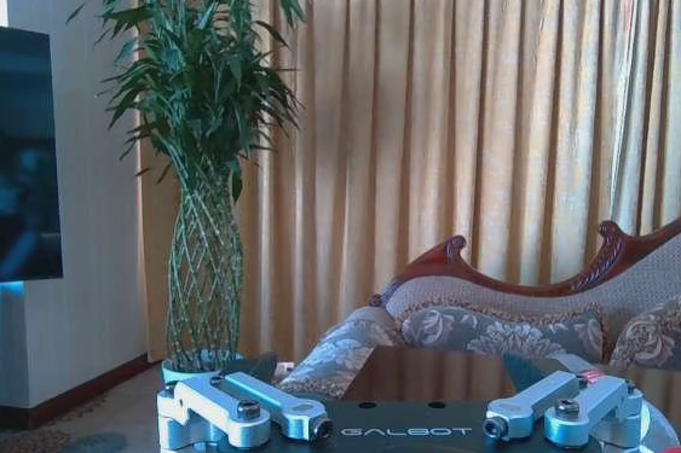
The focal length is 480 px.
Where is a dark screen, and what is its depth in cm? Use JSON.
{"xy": [13, 152], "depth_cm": 175.1}
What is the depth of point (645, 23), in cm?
213.3
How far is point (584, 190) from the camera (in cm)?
222.8
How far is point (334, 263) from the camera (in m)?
2.58
